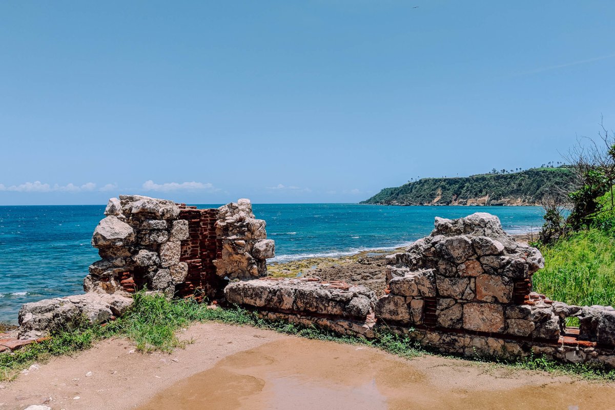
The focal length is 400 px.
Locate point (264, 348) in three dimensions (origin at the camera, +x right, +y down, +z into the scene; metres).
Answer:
(-0.77, 2.59, 7.15)

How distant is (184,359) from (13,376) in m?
2.32

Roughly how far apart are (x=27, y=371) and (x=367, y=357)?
202 inches

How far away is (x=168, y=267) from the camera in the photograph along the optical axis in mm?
9398

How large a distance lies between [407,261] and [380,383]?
261 cm

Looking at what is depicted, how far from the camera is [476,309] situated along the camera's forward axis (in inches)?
256

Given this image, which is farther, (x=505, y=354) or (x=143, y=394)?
(x=505, y=354)

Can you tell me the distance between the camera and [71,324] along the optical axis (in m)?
6.94

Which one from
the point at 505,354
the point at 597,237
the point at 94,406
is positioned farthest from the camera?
the point at 597,237

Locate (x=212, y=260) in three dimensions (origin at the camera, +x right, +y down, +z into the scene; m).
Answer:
(-2.45, 1.43, 10.29)

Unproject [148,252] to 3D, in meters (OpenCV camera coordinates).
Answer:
(-3.59, 1.07, 8.98)

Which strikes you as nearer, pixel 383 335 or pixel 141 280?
pixel 383 335

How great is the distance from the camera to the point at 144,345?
22.0ft

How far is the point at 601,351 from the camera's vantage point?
5.79 meters

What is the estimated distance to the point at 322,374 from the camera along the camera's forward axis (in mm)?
6062

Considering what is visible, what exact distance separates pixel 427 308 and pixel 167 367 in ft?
14.5

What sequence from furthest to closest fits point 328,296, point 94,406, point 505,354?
point 328,296 > point 505,354 > point 94,406

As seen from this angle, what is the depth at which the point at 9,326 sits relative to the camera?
483 inches

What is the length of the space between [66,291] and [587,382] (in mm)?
20293

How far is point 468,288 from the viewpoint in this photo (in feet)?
21.5

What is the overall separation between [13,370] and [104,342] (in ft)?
4.82

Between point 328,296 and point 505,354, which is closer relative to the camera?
point 505,354

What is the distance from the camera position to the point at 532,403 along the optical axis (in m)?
5.08
